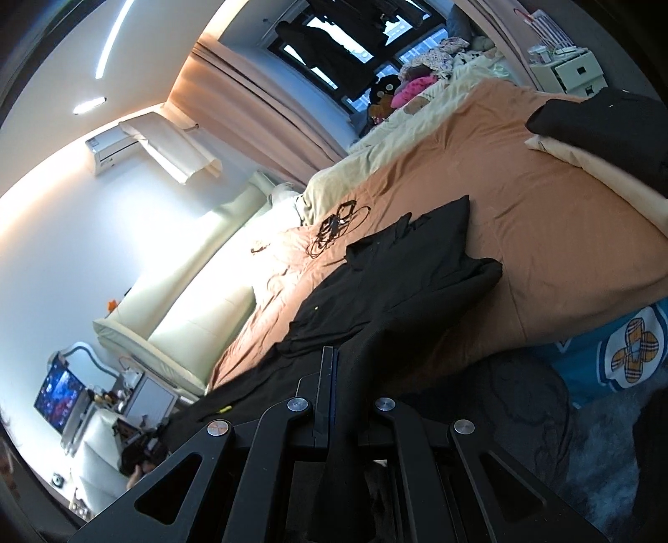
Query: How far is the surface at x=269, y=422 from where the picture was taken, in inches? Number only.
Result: 2.9
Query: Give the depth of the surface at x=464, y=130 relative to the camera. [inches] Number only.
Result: 28.5
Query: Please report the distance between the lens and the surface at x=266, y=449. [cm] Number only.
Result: 6.0
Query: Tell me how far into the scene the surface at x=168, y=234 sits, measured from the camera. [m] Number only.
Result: 1.421
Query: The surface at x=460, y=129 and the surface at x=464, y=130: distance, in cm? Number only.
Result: 2.0
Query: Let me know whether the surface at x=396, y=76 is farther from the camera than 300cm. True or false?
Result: False.
